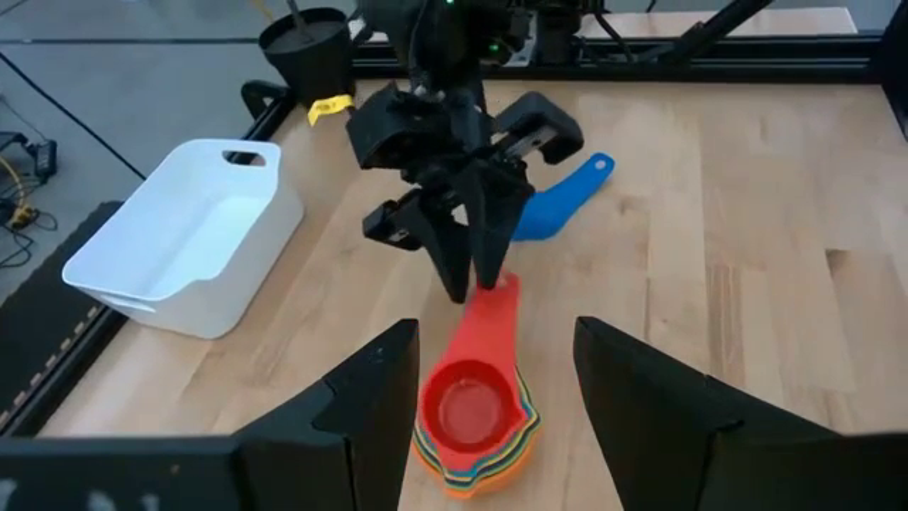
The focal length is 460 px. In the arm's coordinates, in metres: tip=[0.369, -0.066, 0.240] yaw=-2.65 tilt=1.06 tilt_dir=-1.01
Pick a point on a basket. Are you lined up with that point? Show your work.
Basket: at (213, 284)
Spot straight below the gripper: below the image
Offset right in the image ~ -0.245 m
Offset up in the image ~ 0.181 m
Image right, in the arm's axes = (cos(yaw), sin(yaw)) = (cos(-2.65), sin(-2.65)) = (-0.882, -0.472)
Image up, in the arm's axes = (-sin(yaw), cos(yaw)) = (0.472, -0.882)
Move = offset right * image right + offset up * image up = -0.245 * (-0.882, -0.472) + 0.181 * (0.472, -0.882) = (0.302, -0.044) m
Goal = tip + move = (0.369, -0.066) + (0.302, -0.044) = (0.671, -0.110) m
Length of the move = sqrt(0.302**2 + (-0.044)**2) = 0.305 m
Lined up (within 0.02 m)? 0.305 >= 0.02, so no
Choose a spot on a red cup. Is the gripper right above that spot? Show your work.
Red cup: at (468, 412)
Spot straight below the gripper: below the image
Offset right in the image ~ -0.026 m
Offset up in the image ~ 0.059 m
Image right, in the arm's axes = (cos(yaw), sin(yaw)) = (cos(-2.65), sin(-2.65)) = (-0.882, -0.472)
Image up, in the arm's axes = (-sin(yaw), cos(yaw)) = (0.472, -0.882)
Move = offset right * image right + offset up * image up = -0.026 * (-0.882, -0.472) + 0.059 * (0.472, -0.882) = (0.051, -0.040) m
Goal = tip + move = (0.369, -0.066) + (0.051, -0.040) = (0.420, -0.106) m
Length of the move = sqrt(0.051**2 + (-0.040)**2) = 0.065 m
Lined up (within 0.02 m)? 0.065 >= 0.02, so no
